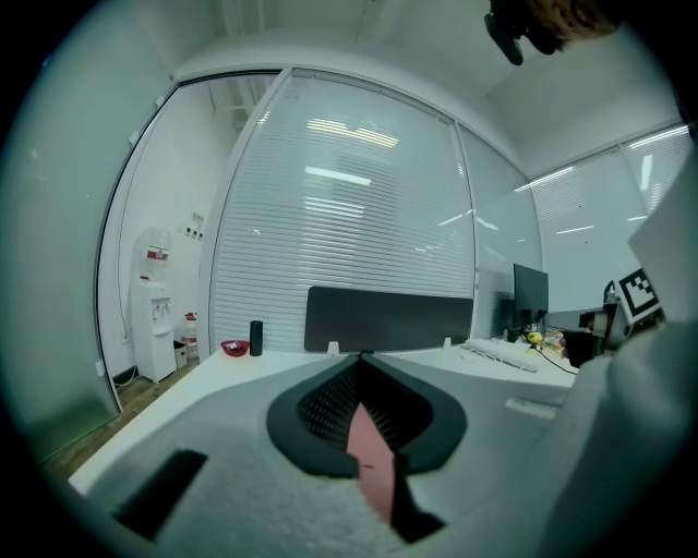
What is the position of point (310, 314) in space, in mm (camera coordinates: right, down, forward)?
(-146, 133, 548)

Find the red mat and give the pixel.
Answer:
(373, 459)

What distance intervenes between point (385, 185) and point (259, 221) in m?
0.553

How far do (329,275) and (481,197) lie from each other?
3.541 feet

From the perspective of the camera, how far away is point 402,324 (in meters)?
0.628

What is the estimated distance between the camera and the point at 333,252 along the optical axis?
61.6 centimetres

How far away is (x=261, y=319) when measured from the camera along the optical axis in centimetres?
54.3

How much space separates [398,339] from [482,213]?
93.4 centimetres

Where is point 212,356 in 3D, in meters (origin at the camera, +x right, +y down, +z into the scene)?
(-0.431, 0.250, 0.385)

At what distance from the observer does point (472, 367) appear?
18.79 inches

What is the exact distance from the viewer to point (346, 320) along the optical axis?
22.65 inches

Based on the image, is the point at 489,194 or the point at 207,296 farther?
the point at 489,194

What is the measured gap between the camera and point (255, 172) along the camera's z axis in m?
0.550

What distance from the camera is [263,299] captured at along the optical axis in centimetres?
54.9

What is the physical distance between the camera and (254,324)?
0.473 m

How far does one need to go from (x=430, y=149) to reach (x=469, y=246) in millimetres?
607

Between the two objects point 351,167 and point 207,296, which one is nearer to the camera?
point 207,296

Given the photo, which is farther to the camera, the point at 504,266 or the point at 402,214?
the point at 504,266
